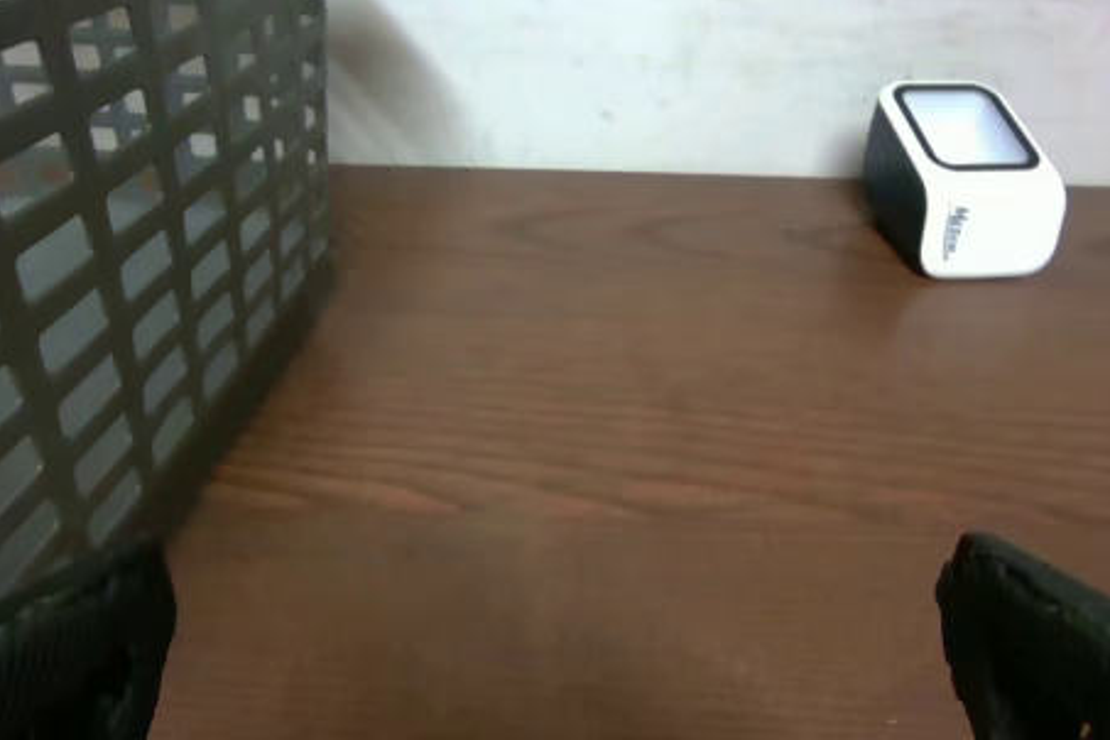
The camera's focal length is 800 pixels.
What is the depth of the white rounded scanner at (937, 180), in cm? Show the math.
Physical size ≈ 11.5 cm
Opposite edges: (866, 180), (1059, 180)
Size in pixels = 1059 - 866 = 193 px
Distance from the camera = focal length × physical size / size in pixels = 800 × 11.5 / 193 = 47.7 cm
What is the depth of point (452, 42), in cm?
56.1
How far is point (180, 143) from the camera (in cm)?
25.6
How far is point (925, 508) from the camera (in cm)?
33.0
